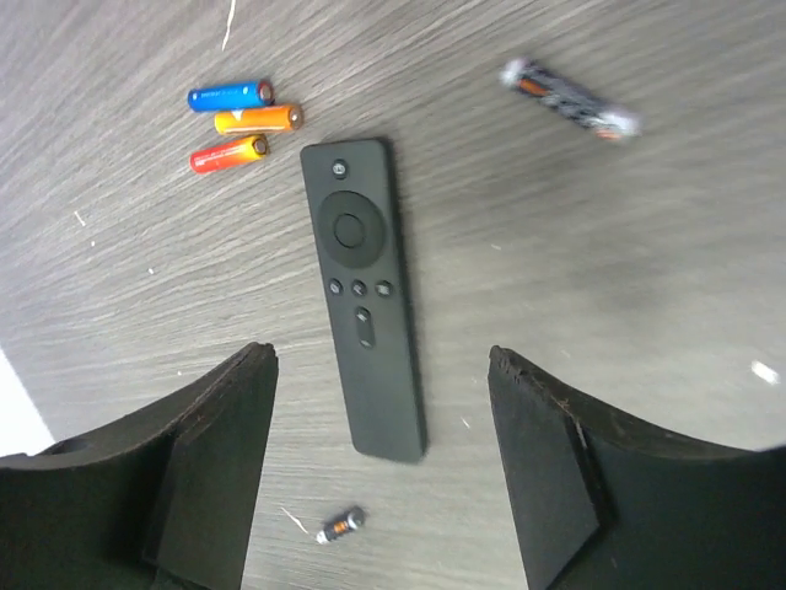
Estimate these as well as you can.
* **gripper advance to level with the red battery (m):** 0.104
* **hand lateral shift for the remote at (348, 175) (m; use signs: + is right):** -0.014
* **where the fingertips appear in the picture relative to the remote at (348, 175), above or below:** below
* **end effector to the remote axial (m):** 0.080
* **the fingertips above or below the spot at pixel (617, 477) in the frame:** above
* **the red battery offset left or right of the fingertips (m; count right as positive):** -0.062
